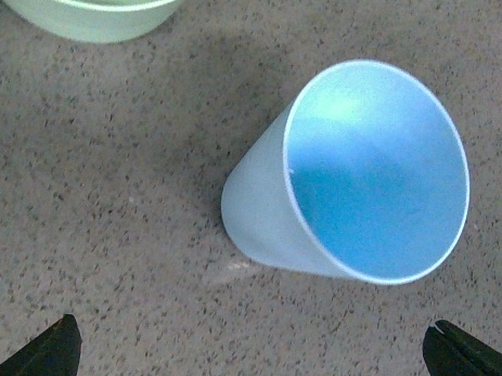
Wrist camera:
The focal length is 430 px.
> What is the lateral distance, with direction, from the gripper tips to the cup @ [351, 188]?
5.5cm right.
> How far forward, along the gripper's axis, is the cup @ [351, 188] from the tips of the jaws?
10.3cm in the pointing direction.
